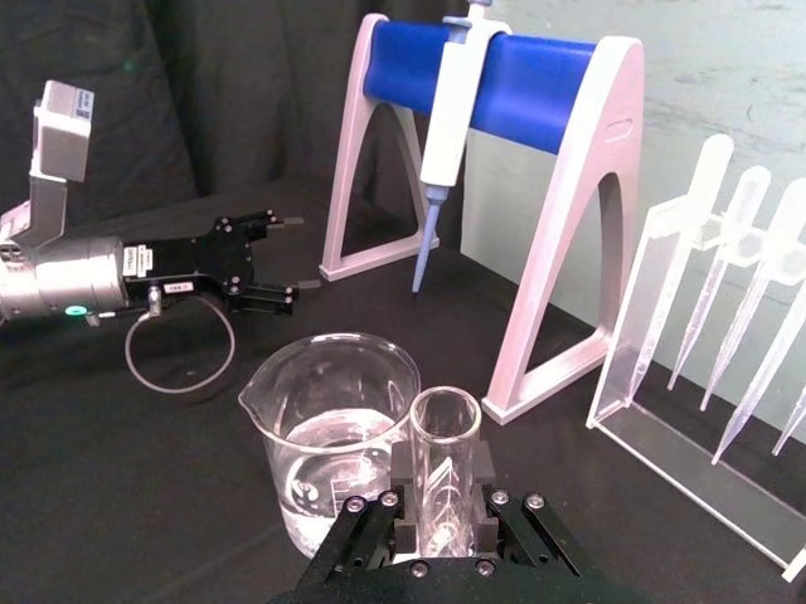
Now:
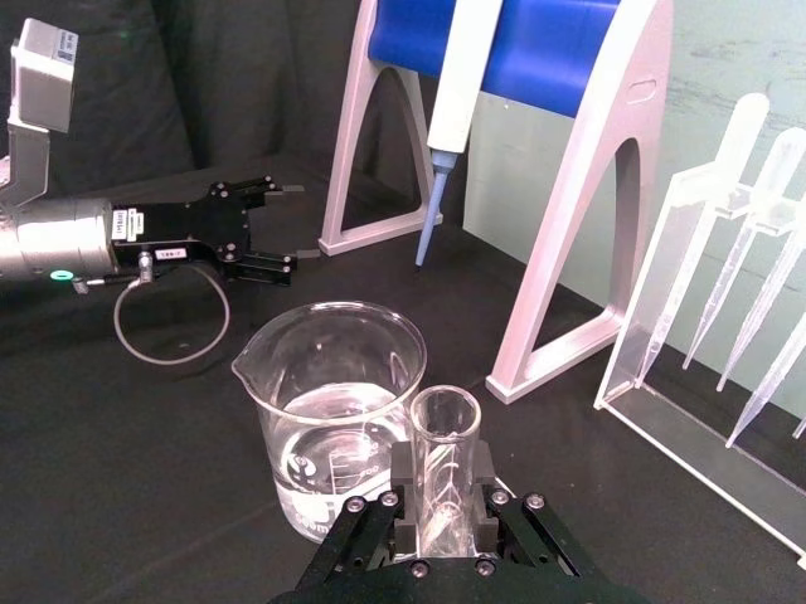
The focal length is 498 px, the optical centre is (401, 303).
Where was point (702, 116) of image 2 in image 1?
[687, 139]
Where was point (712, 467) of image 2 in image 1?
[699, 483]
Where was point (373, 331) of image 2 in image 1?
[371, 359]
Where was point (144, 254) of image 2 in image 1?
[153, 289]
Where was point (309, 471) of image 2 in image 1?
[312, 496]
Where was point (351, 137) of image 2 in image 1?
[349, 169]
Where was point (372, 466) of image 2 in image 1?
[372, 489]
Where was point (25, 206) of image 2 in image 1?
[43, 248]
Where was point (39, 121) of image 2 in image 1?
[58, 172]
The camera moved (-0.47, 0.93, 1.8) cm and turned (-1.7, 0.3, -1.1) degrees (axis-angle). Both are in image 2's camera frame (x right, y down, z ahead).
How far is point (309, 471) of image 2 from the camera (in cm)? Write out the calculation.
Match in image 1: (312, 496)
Lens distortion: small
Without the rotation = (312, 496) rotated by (1.7, -0.3, 1.1) degrees = (307, 478)
Parallax in y = 478 - 471 = 7 px, too small to triangulate
Depth by eye: about 24.2 cm
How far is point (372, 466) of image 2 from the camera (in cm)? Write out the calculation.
Match in image 1: (372, 489)
Lens distortion: small
Without the rotation = (372, 489) rotated by (1.7, -0.3, 1.1) degrees = (366, 472)
Parallax in x = 366 - 372 = -6 px, too small to triangulate
Depth by eye: about 24.2 cm
